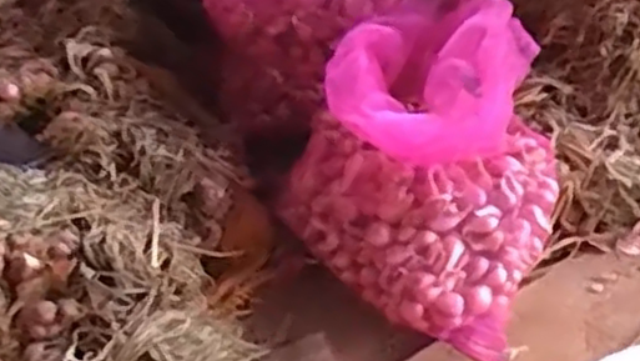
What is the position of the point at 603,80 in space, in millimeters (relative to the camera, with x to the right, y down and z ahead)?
(401, -141, 1222)

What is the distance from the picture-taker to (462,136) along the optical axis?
109.2cm

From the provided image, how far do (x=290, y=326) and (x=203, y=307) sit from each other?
4.91 inches

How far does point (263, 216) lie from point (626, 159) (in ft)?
1.673

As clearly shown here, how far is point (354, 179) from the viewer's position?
114.5 cm

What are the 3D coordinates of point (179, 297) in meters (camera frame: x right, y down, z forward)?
(-0.170, 0.142, 1.071)

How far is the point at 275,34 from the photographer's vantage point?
1267 mm

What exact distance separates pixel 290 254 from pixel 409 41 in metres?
0.349

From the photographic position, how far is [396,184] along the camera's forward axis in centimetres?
112.8

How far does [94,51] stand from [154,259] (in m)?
0.429

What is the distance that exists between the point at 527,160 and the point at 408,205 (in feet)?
0.558

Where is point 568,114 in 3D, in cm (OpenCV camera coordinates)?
(35.1, -9.3, 122.4)

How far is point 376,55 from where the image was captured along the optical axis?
116.0cm

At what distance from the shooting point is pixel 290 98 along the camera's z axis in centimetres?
133.1

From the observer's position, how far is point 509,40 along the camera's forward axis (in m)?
1.105

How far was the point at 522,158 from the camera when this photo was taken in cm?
113.2

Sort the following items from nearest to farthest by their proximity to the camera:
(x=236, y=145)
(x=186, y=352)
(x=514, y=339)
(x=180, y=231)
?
(x=186, y=352), (x=514, y=339), (x=180, y=231), (x=236, y=145)

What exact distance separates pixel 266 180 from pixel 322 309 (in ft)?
0.895

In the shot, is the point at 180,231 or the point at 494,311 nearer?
the point at 494,311

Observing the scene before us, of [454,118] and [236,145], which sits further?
[236,145]

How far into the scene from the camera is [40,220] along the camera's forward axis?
3.580 feet

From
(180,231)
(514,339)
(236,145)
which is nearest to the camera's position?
(514,339)

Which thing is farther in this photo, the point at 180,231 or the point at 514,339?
the point at 180,231
